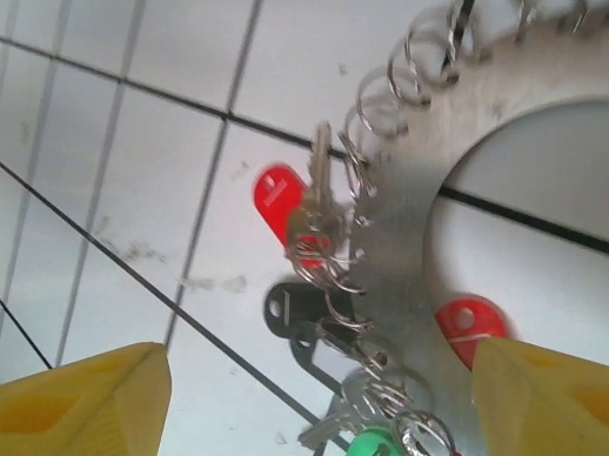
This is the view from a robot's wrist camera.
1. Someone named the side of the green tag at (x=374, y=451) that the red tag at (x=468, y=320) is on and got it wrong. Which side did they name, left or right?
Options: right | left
left
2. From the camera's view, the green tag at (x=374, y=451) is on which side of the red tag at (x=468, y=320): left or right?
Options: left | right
left
